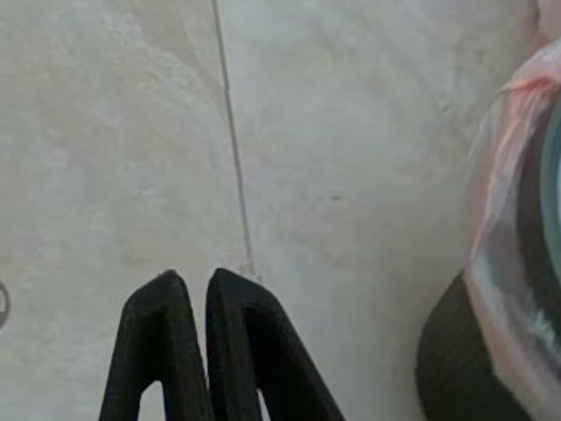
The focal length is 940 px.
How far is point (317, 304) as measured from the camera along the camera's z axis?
73.9 cm

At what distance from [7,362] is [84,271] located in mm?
93

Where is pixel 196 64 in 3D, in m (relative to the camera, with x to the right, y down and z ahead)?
(-0.075, -0.122, 0.818)

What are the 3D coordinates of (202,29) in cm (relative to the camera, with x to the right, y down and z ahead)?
(-7.1, -15.3, 83.5)

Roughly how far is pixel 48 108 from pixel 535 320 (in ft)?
1.498

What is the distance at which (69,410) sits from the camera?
0.671 meters

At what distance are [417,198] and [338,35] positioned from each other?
0.165 m

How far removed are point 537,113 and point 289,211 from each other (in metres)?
0.299

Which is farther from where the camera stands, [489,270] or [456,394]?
[456,394]

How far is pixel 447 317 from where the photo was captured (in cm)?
66.8

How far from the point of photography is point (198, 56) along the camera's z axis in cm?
82.2

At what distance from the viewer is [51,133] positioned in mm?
766

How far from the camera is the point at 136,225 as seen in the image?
0.743m

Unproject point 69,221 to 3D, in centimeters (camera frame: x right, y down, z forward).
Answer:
(-16.8, 0.8, 73.5)

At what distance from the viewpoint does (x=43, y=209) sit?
2.415 ft

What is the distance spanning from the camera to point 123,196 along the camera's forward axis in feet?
2.468

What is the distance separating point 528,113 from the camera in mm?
500

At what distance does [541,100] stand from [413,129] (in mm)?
321

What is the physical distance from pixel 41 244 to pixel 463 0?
1.426 feet
